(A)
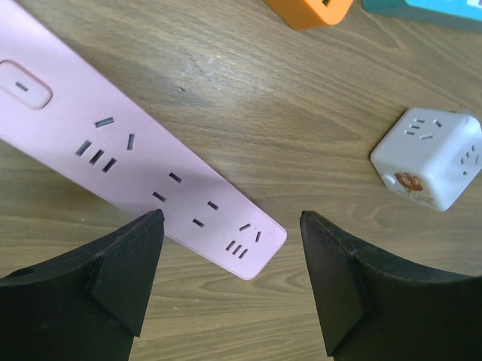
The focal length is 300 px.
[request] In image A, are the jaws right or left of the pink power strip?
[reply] right
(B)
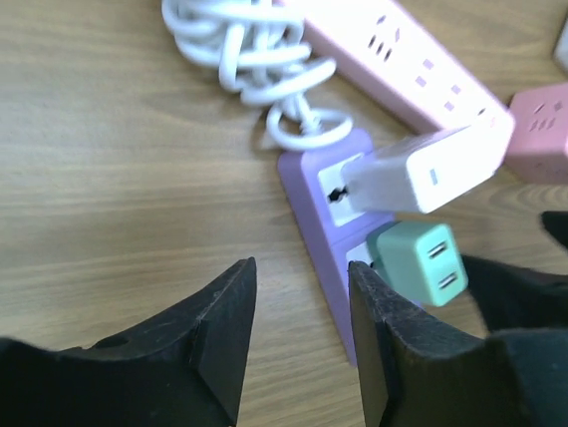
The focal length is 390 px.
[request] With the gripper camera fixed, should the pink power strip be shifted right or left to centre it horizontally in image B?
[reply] left
